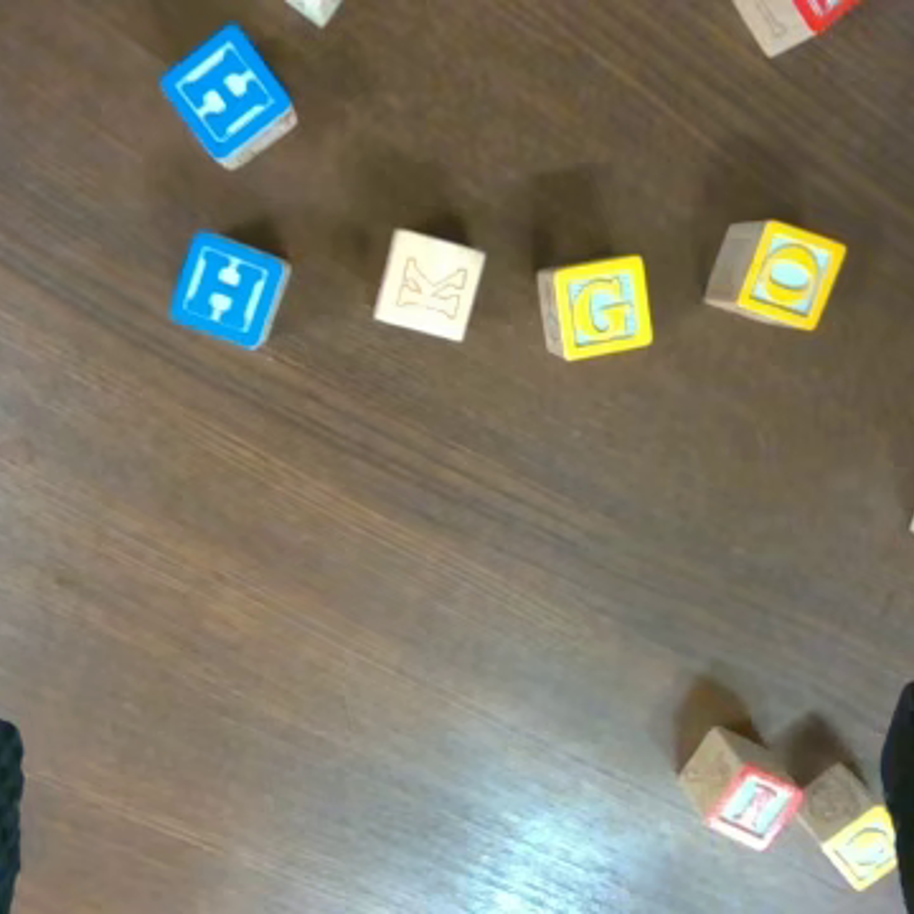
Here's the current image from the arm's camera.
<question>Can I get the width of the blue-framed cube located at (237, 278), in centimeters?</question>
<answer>3.3</answer>
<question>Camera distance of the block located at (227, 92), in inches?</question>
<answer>10.0</answer>
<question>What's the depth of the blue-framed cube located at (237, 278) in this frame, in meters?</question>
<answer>0.266</answer>
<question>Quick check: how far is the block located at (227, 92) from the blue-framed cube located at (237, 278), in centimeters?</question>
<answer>5.6</answer>
